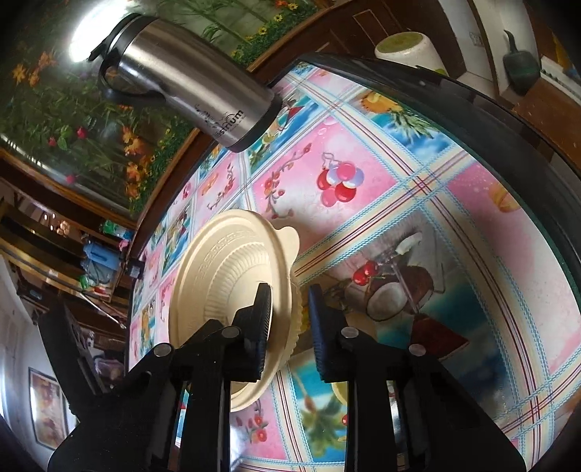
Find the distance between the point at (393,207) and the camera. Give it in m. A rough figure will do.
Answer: 0.13 meters from the camera.
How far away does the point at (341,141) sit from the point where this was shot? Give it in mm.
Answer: Looks like 186 millimeters.
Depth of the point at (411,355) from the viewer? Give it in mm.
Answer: Approximately 64 millimeters.
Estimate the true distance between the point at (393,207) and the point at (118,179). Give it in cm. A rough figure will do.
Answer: Just about 152 centimeters.
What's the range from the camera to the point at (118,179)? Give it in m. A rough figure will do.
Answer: Close to 1.09 meters.
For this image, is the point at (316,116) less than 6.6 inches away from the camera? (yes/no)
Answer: No.
